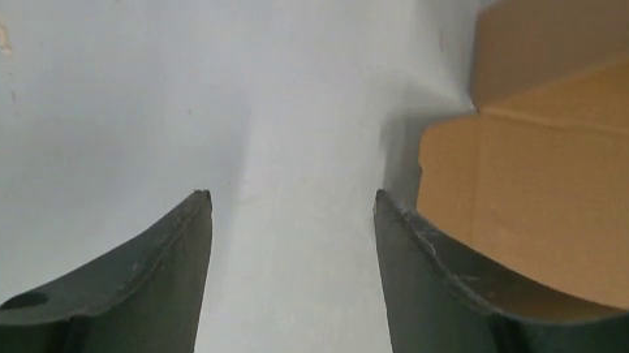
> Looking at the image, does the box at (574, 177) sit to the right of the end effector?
Yes.
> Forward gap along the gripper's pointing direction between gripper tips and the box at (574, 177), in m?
0.062
